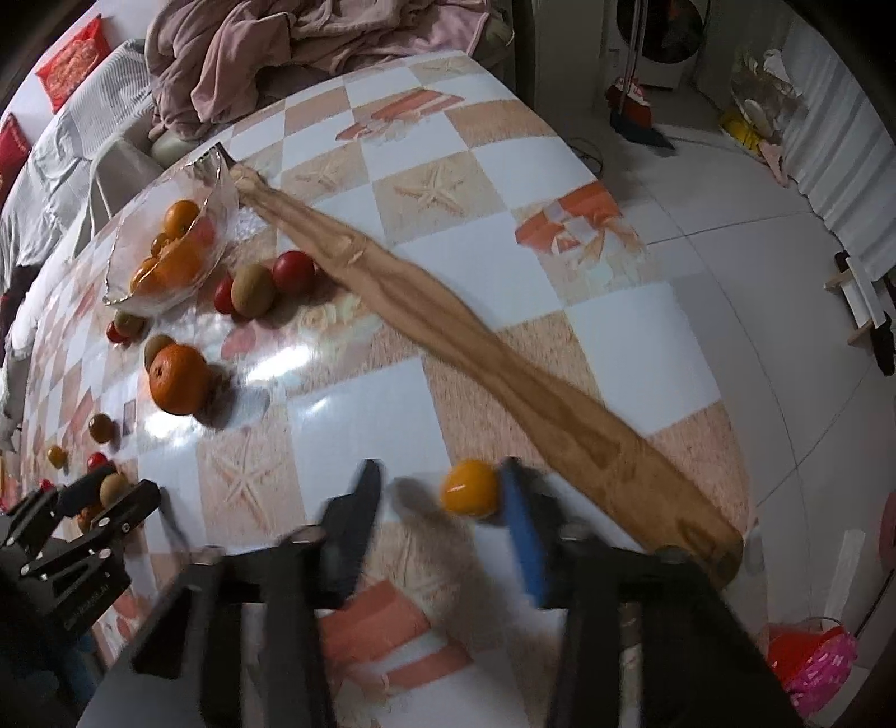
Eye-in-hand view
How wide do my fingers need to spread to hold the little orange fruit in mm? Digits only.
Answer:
20
